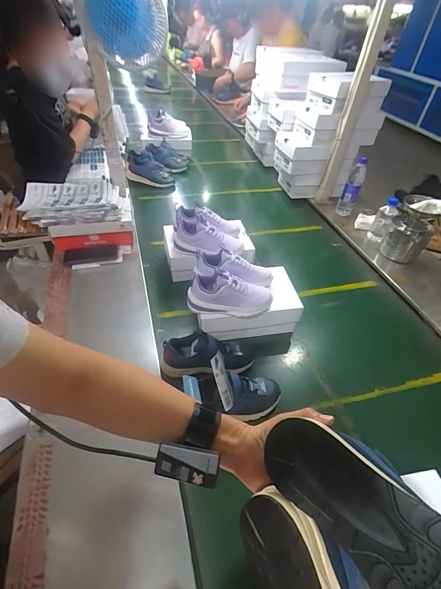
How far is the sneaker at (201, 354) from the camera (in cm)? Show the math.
Opposite edges: (160, 363), (253, 355)
Actual span parallel to the image plane: about 21.9 cm
Span in pixels = sqrt((253 - 160)^2 + (363 - 355)^2) = 93 px
Focal length: about 310 px
Depth = focal length * actual span / span in pixels = 310 * 21.9 / 93 = 73.0 cm
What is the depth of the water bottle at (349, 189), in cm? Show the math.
Opposite edges: (364, 156), (341, 216)
Actual span parallel to the image plane: about 25.1 cm
Span in pixels = sqrt((364 - 341)^2 + (216 - 156)^2) = 64 px
Depth = focal length * actual span / span in pixels = 310 * 25.1 / 64 = 121.6 cm
